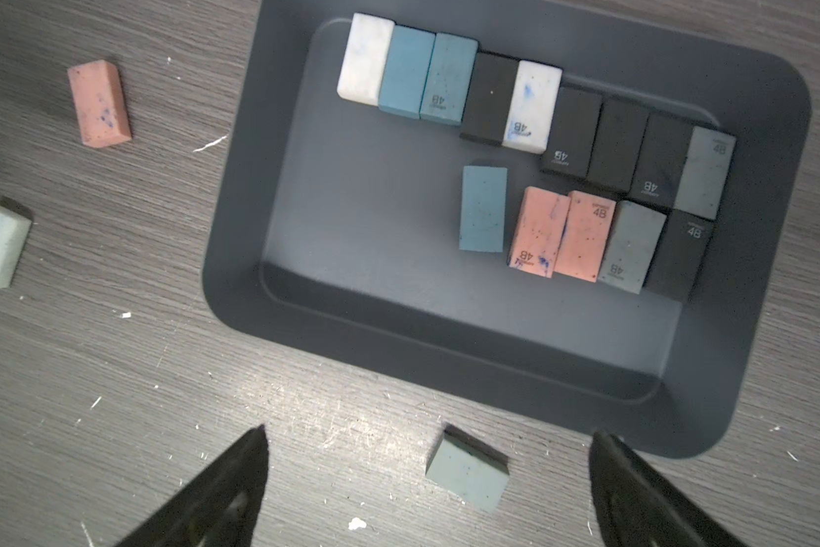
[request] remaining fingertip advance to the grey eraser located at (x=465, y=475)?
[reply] Roughly 5.8 cm
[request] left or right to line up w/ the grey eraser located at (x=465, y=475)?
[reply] Right
